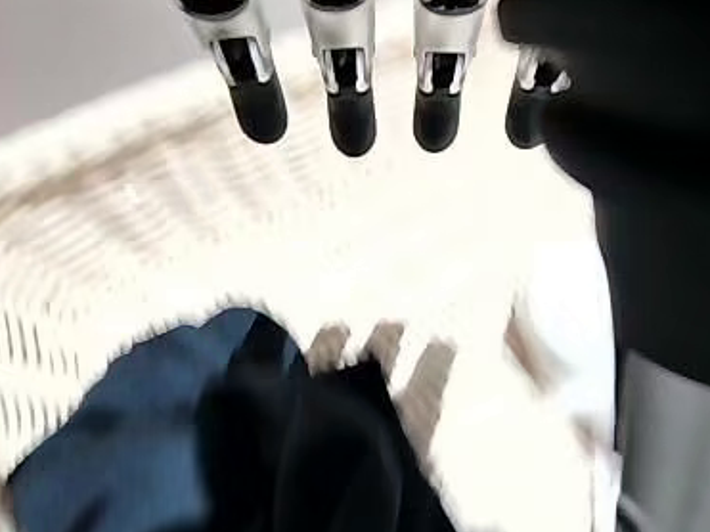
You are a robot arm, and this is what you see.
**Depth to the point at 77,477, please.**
approximately 13.8cm

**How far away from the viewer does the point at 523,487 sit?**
approximately 24.7cm

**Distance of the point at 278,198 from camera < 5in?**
no

